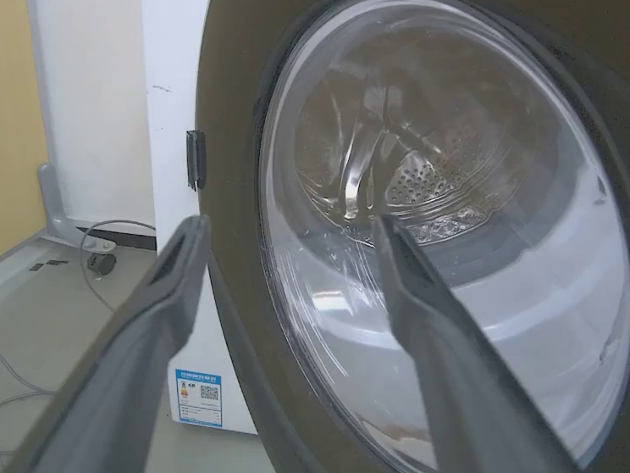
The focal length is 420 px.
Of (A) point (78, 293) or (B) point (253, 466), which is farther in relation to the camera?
(A) point (78, 293)

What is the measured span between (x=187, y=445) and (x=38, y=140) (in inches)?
31.51

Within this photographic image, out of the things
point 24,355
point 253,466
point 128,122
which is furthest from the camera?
point 128,122

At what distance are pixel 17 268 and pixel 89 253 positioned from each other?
0.556 ft

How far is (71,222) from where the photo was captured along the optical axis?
1130mm

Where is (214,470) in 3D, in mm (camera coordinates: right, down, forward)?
(-150, 346, 629)

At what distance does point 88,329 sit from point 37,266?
341 millimetres

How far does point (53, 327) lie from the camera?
0.864 m

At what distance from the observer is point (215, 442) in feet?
2.182

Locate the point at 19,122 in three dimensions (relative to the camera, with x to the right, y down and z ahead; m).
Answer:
(-0.686, -0.262, 0.904)

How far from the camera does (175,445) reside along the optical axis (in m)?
0.660

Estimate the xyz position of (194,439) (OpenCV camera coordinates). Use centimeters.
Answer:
(-19.2, 32.0, 66.8)

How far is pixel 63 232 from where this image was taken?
107.0cm

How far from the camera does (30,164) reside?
3.155 ft

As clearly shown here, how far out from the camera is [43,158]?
3.269 ft

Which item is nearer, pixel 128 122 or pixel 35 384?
pixel 35 384

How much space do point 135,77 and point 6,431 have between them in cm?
74.7

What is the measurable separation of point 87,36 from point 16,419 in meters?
0.796

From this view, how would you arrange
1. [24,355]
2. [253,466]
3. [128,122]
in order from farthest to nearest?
[128,122] > [24,355] > [253,466]

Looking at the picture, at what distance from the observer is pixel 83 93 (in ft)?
3.150

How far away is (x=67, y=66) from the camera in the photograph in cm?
93.2

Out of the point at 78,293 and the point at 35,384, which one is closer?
the point at 35,384

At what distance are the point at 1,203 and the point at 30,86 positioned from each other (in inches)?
11.08
